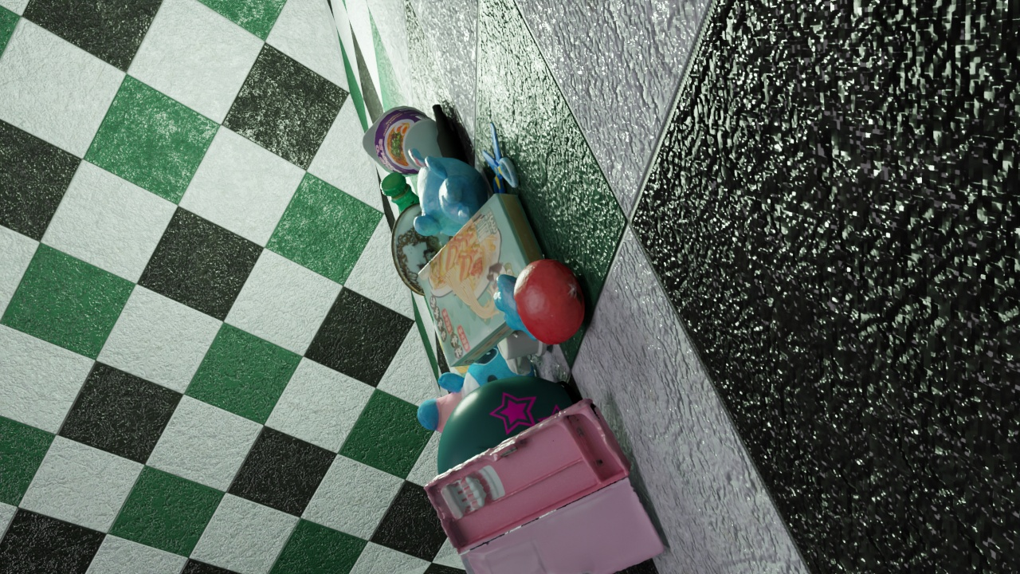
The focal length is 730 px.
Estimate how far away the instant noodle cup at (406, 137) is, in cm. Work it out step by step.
Opposite edges: (362, 145), (439, 145)
True size ≈ 12.7 cm
Apparent size = 439 − 362 = 77 px
Depth = focal length × true size ÷ apparent size = 730 × 12.7 ÷ 77 = 120.4 cm
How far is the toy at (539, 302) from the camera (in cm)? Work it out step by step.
Opposite edges: (494, 301), (584, 301)
True size ≈ 9.7 cm
Apparent size = 584 − 494 = 90 px
Depth = focal length × true size ÷ apparent size = 730 × 9.7 ÷ 90 = 78.7 cm
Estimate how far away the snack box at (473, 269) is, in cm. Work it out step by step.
Opposite edges: (513, 194), (449, 365)
True size ≈ 23.0 cm
Apparent size = √((513 − 449)² + (365 − 194)²) = 183 px
Depth = focal length × true size ÷ apparent size = 730 × 23.0 ÷ 183 = 91.7 cm
